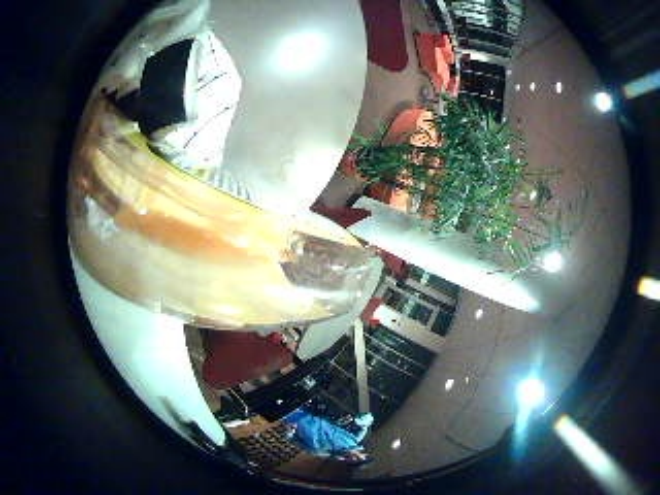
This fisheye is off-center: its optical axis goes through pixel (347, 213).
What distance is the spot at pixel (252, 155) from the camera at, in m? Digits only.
0.242
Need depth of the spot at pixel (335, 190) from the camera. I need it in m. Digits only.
1.721
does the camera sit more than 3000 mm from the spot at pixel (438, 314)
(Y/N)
Y.
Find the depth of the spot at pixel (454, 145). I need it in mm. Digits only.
696
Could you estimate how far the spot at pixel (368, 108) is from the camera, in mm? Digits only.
1655
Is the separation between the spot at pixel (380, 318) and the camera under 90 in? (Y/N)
N.
